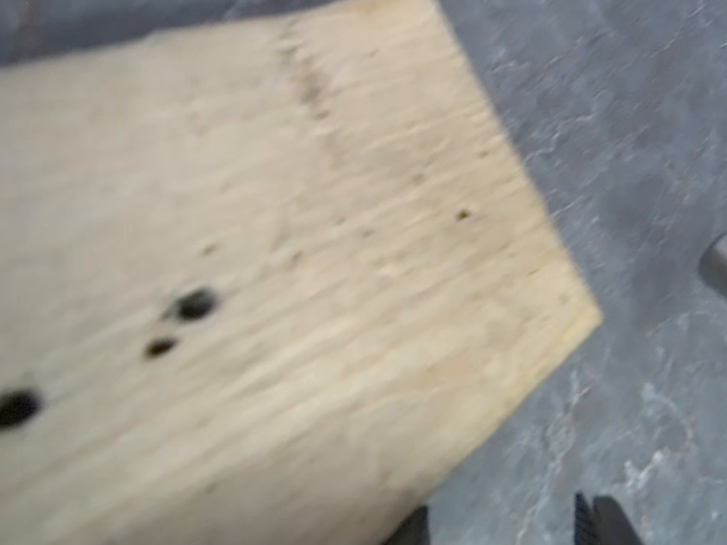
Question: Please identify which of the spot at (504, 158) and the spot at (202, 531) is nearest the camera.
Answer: The spot at (202, 531) sits closer.

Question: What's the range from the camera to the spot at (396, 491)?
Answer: Its depth is about 8.5cm.

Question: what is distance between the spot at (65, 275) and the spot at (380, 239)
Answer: About 4.3cm, straight-line.

